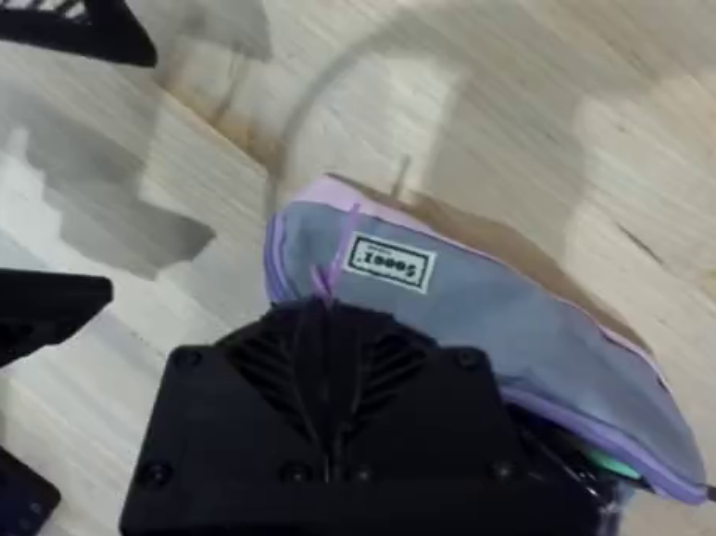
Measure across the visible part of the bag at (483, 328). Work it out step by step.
True size ≈ 20.2 cm
Endpoints: (275, 225), (691, 432)
Size in pixels = √((691 - 275)² + (432 - 225)²) = 465 px
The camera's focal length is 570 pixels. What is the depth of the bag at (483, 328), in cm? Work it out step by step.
Depth = focal length · true size / size in pixels = 570 · 20.2 / 465 = 24.8 cm
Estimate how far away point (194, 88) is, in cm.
30.3
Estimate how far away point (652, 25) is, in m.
0.255
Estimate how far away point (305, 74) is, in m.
0.290
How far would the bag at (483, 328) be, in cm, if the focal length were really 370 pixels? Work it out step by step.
Depth = focal length · true size / size in pixels = 370 · 20.2 / 465 = 16.1 cm
